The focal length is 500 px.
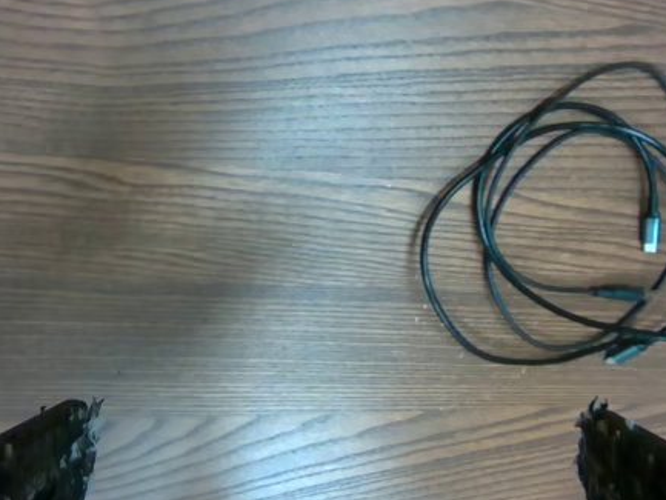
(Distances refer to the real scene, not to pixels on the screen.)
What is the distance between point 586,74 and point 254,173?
0.233 metres

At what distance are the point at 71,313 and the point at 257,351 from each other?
0.115 metres

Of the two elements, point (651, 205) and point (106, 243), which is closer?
point (106, 243)

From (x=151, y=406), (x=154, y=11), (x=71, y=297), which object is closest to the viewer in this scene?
(x=154, y=11)

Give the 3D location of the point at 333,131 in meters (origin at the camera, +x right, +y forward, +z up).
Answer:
(0.000, 0.310, 0.073)

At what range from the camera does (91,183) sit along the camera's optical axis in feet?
0.953

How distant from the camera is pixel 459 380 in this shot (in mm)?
361

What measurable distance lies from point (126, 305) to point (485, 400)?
25.9 cm

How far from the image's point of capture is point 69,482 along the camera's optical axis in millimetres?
88

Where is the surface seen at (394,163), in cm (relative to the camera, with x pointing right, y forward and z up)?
(4.0, 32.1, 5.5)

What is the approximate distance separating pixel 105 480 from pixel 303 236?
206 millimetres

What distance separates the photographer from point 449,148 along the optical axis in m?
0.326

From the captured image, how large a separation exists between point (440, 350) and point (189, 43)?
0.255 metres

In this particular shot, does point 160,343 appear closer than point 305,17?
No

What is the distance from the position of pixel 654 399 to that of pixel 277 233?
1.102ft

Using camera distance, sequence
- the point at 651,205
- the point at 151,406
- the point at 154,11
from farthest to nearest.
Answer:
the point at 651,205 → the point at 151,406 → the point at 154,11

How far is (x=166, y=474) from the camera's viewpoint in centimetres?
33.3

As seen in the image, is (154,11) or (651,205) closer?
(154,11)

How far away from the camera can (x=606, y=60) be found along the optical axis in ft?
1.100

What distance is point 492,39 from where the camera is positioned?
0.318m

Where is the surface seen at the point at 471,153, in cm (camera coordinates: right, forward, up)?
(9.2, 33.0, 6.4)

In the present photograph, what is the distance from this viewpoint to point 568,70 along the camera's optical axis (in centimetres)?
33.1

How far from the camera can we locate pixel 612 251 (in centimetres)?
36.5
